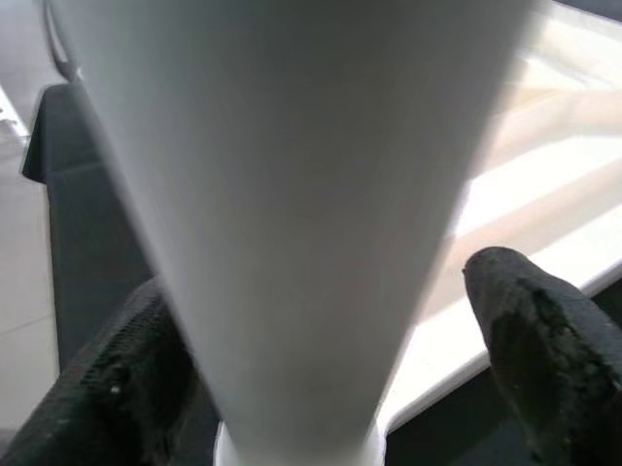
1. Tell me: pixel <362, 430> or pixel <88, 261>, which is nearer the camera?
Pixel <362, 430> is the nearer one.
